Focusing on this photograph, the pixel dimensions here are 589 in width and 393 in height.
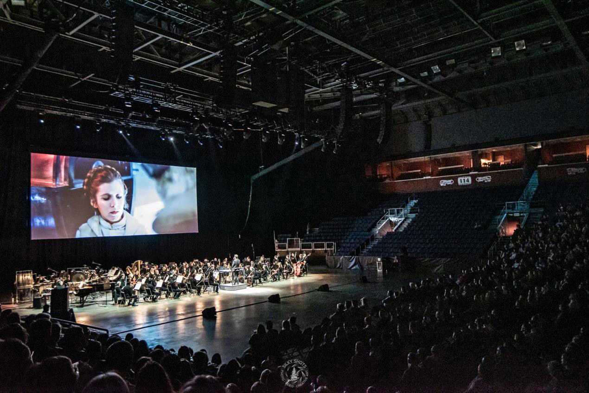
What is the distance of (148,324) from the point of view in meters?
9.24

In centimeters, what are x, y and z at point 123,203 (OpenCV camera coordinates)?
(-680, 29, 1617)

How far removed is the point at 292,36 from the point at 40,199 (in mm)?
10341

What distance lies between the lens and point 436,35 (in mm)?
12359

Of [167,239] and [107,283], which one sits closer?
[107,283]

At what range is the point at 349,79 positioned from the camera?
12.5 meters

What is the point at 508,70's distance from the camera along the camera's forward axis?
19.2m

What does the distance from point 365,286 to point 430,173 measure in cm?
1321

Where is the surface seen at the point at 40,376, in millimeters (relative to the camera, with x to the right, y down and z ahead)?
(-977, 688, 1562)

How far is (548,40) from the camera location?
13156 millimetres

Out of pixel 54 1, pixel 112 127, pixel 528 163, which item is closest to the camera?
pixel 54 1

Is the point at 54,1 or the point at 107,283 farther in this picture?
the point at 107,283

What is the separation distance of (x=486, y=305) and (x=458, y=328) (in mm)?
1188

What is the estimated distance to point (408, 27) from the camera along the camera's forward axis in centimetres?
1209

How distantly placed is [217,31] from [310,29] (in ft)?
7.76

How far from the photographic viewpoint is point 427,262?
17141 mm

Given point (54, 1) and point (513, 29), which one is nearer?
point (54, 1)

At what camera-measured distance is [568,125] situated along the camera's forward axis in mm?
20672

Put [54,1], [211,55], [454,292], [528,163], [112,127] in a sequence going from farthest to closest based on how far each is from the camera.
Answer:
[528,163], [112,127], [211,55], [54,1], [454,292]

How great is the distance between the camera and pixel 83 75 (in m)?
12.4

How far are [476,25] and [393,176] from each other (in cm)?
1565

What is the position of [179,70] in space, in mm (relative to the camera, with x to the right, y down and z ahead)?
(-3716, -4045, 13109)

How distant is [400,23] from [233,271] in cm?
1040
